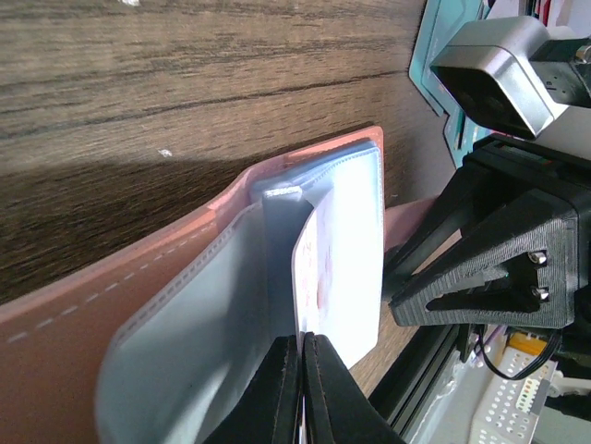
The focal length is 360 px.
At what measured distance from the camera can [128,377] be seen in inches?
2.94

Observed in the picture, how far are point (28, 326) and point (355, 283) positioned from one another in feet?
0.323

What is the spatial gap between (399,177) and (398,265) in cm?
4.3

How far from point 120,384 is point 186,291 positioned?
0.022m

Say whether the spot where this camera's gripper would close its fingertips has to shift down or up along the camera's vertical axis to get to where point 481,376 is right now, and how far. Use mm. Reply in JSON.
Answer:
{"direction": "down", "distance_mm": 212}

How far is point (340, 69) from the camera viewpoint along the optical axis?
0.402 feet

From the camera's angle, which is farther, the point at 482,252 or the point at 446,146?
the point at 446,146

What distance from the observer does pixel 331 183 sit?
111 mm

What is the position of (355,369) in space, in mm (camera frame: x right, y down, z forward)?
(30, 76, 190)

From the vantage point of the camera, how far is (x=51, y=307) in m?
0.065

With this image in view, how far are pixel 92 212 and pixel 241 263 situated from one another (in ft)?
0.120

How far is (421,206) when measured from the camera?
18.2 centimetres

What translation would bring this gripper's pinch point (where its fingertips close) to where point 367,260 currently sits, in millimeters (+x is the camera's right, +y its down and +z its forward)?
(25, -21, 41)

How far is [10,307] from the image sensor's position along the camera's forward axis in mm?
62

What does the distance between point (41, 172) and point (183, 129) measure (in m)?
0.030

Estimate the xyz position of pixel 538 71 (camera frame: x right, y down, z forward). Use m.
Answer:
(0.081, -0.052, 0.122)

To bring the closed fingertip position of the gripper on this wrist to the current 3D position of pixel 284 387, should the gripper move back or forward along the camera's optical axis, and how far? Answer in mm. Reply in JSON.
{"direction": "back", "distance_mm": 29}

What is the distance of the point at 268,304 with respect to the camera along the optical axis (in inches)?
4.05

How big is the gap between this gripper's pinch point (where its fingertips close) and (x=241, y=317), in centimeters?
1.9

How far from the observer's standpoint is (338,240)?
119mm

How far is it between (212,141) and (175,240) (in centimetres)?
2.6

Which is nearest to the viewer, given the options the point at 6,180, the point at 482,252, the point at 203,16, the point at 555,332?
the point at 6,180

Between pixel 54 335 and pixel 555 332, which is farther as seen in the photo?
pixel 555 332

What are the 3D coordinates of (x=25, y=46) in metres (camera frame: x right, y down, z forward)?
(-0.044, -0.029, 0.057)

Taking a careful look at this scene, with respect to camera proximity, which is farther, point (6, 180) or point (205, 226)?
point (205, 226)

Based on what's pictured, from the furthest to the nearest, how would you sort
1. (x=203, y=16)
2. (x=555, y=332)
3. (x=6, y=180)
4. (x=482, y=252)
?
(x=555, y=332) > (x=482, y=252) > (x=203, y=16) > (x=6, y=180)

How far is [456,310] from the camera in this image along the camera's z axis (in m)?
0.165
